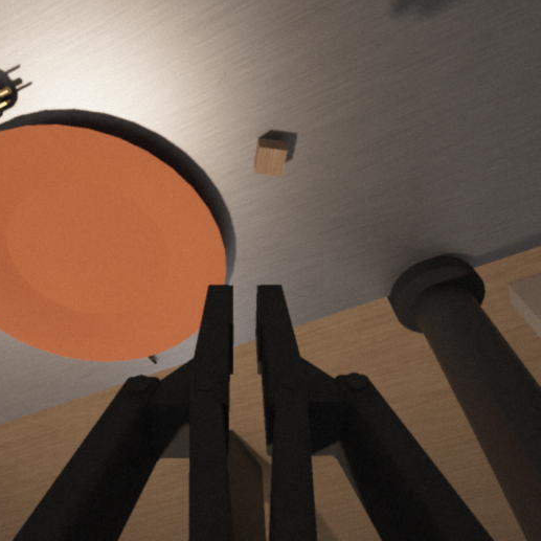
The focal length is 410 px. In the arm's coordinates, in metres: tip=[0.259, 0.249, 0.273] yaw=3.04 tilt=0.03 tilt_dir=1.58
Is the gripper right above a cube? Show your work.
Cube: pixel (270, 157)
Going straight down, the gripper lands at: (238, 118)
Gap right in the image: about 0.025 m
Gap up in the image: about -0.024 m
Image right, in the arm's axes = (cos(yaw), sin(yaw)) = (cos(3.04), sin(3.04)) = (-0.995, 0.101)
Image up, in the arm's axes = (-sin(yaw), cos(yaw)) = (-0.101, -0.995)
Move = gap right * image right + gap up * image up = 0.025 * (-0.995, 0.101) + (-0.024) * (-0.101, -0.995) = (-0.022, 0.026) m
Target = tip + move = (0.259, 0.249) + (-0.022, 0.026) = (0.237, 0.275) m
Length of the move = sqrt((-0.022)^2 + 0.026^2) = 0.034 m
Lined up (within 0.02 m)? 0.034 >= 0.02, so no
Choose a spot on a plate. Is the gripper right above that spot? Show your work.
Plate: pixel (82, 243)
Going straight down, the gripper lands at: (238, 118)
Gap right in the image: about -0.146 m
Gap up in the image: about -0.115 m
Image right, in the arm's axes = (cos(yaw), sin(yaw)) = (cos(3.04), sin(3.04)) = (-0.995, 0.101)
Image up, in the arm's axes = (-sin(yaw), cos(yaw)) = (-0.101, -0.995)
Move = gap right * image right + gap up * image up = -0.146 * (-0.995, 0.101) + (-0.115) * (-0.101, -0.995) = (0.157, 0.100) m
Target = tip + move = (0.259, 0.249) + (0.157, 0.100) = (0.416, 0.349) m
Length of the move = sqrt(0.157^2 + 0.100^2) = 0.186 m
Lined up (within 0.02 m)? 0.186 >= 0.02, so no
